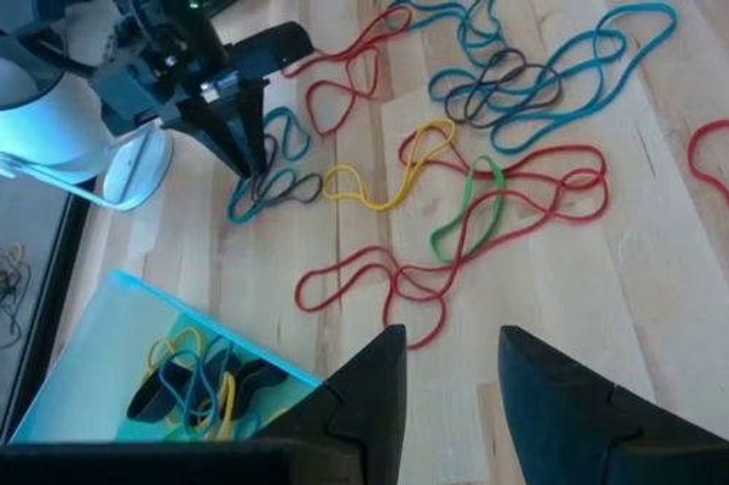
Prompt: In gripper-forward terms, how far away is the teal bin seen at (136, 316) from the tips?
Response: roughly 247 mm

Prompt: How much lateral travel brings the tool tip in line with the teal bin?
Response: 237 mm left

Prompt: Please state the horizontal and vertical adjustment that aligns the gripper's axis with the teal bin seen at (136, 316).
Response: 237 mm left; 116 mm down

